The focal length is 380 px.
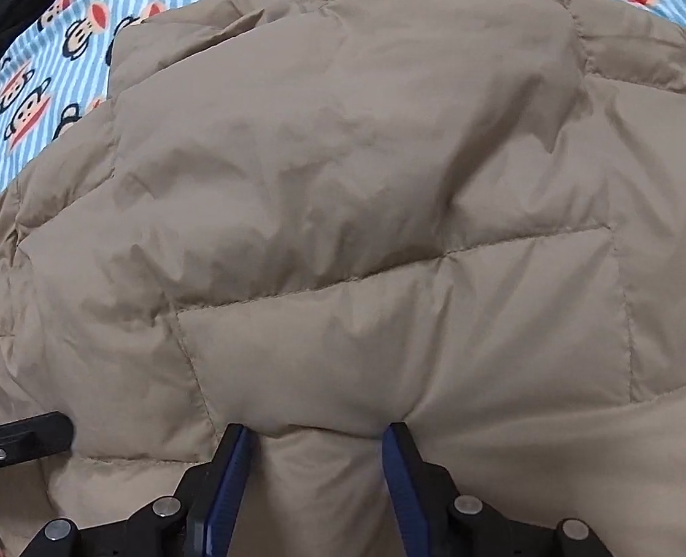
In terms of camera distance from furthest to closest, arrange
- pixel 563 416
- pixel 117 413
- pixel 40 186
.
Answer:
pixel 40 186 > pixel 117 413 > pixel 563 416

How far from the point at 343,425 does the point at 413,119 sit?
0.092 m

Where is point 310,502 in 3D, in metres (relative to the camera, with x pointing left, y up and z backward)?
(0.010, -0.074, -0.109)

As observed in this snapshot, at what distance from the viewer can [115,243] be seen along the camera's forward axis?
0.385 feet

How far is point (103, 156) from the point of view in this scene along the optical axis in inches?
5.03

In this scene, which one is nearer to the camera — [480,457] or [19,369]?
[480,457]

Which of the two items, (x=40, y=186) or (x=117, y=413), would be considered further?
(x=40, y=186)

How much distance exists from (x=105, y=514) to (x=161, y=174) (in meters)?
0.137

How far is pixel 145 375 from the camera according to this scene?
113 mm

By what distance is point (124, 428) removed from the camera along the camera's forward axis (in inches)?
4.49

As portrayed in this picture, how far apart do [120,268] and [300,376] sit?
74 millimetres

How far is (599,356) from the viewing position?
0.292 ft

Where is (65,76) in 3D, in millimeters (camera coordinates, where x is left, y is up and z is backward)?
(256, 213, -253)

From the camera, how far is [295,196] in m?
0.105

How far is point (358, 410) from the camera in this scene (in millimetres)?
107

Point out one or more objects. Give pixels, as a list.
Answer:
- monkey-print blanket [35, 81]

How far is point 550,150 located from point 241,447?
0.430 ft

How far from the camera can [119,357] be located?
115 millimetres
